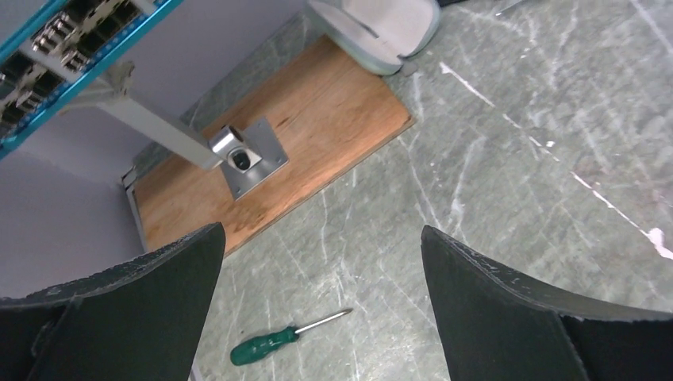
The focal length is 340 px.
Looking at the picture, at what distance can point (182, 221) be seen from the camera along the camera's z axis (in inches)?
20.76

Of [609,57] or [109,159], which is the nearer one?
[609,57]

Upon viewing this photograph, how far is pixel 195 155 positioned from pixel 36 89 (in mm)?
232

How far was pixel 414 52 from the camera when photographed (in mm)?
471

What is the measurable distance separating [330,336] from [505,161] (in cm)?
28.4

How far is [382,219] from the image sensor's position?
421 millimetres

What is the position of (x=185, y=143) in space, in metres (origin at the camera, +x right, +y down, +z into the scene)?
(-0.187, -0.061, 0.425)

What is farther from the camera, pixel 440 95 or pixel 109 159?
pixel 109 159

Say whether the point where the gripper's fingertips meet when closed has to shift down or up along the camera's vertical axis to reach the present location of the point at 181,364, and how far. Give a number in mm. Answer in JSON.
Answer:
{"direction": "down", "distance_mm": 38}

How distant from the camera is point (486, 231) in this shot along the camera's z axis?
371mm

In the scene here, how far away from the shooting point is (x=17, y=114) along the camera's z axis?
8.67 inches

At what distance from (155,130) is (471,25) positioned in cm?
42.6

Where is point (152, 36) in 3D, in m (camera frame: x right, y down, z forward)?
(-0.278, -0.237, 0.515)

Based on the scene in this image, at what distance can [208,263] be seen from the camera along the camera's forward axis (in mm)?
132

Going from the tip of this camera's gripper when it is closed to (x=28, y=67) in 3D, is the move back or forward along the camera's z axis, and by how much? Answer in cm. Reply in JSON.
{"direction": "forward", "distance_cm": 5.4}

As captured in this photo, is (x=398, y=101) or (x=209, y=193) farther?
(x=209, y=193)

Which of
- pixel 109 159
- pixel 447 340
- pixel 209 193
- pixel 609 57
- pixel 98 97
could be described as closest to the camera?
pixel 447 340

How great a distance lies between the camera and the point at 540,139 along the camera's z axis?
38.0 cm

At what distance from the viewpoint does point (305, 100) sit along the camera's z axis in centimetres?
51.1

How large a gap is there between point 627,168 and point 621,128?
0.04 metres

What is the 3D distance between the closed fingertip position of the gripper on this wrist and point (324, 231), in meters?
0.30

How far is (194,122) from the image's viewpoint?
0.61 metres

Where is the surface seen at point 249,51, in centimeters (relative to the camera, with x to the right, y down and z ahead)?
(-15.4, -25.4, 61.2)

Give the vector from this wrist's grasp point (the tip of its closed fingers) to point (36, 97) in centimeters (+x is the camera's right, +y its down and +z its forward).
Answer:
(-18.3, -7.8, 6.6)

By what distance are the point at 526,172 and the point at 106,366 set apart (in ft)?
1.32

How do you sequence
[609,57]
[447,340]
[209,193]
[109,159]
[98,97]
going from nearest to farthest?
[447,340], [98,97], [609,57], [209,193], [109,159]

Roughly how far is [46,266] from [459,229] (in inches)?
20.10
